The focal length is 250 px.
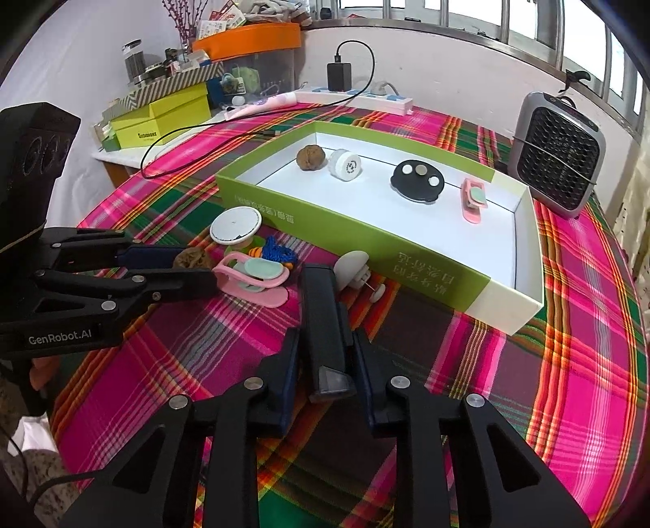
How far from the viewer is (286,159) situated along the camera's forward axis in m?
0.24

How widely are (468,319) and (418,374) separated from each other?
0.05 m

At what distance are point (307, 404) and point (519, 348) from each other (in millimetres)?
130

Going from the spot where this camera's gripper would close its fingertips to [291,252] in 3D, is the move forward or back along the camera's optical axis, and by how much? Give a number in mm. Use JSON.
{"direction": "forward", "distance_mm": 23}

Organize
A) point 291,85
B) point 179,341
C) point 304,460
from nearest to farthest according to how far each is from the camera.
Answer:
point 304,460, point 179,341, point 291,85

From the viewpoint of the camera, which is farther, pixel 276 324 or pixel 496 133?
pixel 496 133

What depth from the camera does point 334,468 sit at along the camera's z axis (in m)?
0.09

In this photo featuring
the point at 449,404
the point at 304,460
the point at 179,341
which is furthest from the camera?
the point at 179,341

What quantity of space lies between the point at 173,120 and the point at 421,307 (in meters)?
0.54

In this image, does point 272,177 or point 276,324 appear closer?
point 276,324

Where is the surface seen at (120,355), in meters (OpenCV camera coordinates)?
(-0.138, 0.056, 0.120)

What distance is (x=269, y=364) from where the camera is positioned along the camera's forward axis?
8.9cm

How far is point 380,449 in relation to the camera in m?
0.09

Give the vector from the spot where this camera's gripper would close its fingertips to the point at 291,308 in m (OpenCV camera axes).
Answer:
(-0.020, -0.016, 0.013)

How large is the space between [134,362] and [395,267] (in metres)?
0.17

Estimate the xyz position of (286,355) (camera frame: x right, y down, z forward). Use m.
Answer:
(-0.015, 0.033, 0.094)

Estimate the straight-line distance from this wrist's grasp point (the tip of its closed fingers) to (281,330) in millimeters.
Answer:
25

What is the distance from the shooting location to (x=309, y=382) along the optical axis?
0.313 ft

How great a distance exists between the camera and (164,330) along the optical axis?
134 millimetres

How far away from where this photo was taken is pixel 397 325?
0.433 ft

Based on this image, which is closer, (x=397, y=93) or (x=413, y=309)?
(x=413, y=309)

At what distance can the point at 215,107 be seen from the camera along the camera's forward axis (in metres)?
0.52

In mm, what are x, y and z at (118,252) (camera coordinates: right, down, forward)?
(-134, -13, 122)

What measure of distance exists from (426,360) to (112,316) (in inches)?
5.86

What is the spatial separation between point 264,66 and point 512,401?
71.2cm

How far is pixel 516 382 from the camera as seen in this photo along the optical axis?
10.2 cm

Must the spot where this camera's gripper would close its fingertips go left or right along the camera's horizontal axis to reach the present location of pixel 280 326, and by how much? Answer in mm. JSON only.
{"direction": "left", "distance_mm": 25}
